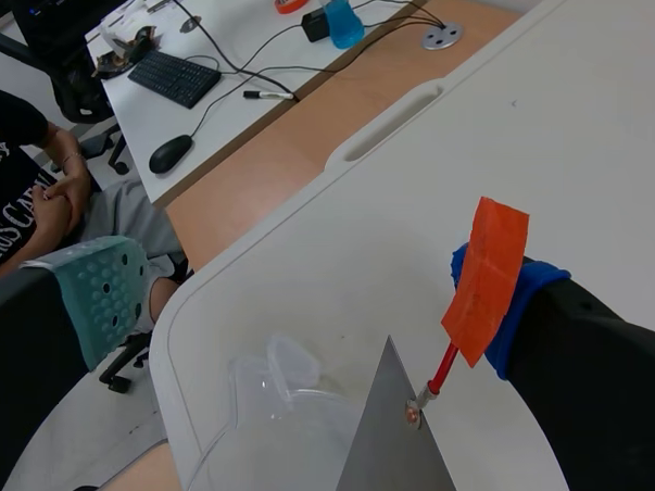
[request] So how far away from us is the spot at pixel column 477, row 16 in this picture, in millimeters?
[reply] 737
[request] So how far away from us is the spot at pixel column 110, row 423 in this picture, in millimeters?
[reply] 1508
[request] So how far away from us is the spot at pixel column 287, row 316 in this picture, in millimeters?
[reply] 301
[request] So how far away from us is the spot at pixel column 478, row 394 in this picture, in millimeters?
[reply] 227
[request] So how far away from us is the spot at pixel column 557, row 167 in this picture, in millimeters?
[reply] 276
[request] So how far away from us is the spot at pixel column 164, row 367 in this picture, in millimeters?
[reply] 316
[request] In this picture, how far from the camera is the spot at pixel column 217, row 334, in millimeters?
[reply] 316
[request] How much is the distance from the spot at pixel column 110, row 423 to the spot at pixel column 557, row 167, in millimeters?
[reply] 1682
